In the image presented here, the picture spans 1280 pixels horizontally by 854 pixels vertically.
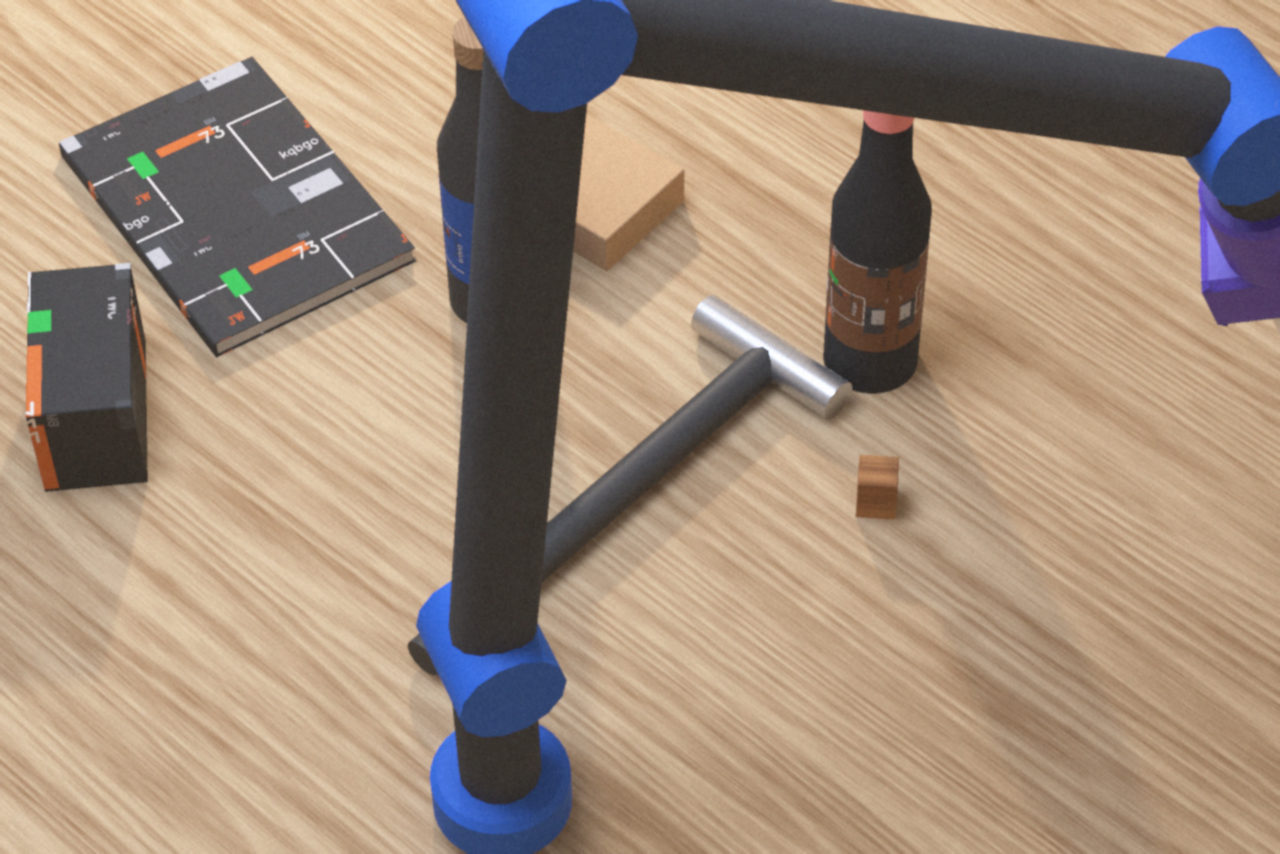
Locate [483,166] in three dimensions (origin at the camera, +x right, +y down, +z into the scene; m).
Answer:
(-0.068, -0.113, 1.325)

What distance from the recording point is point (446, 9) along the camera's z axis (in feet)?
6.992

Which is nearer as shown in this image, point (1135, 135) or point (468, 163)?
point (1135, 135)

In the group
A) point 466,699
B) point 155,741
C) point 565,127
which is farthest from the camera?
point 155,741

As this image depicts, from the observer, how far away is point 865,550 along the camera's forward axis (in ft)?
5.987

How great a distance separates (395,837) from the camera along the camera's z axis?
1.699 meters

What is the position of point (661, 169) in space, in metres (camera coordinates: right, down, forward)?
(0.014, -0.168, 1.987)

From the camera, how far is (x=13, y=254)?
6.514ft

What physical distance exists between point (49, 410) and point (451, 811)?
357mm

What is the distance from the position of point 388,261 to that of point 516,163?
2.174 feet

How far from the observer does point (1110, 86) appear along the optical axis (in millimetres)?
1411

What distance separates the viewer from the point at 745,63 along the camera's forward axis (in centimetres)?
130.6

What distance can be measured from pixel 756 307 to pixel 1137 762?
40.5 centimetres

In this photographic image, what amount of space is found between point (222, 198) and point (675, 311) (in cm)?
31.0

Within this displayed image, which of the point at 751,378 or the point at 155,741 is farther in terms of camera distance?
the point at 751,378

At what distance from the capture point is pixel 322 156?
2.022 metres

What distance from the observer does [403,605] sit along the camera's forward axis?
5.911ft
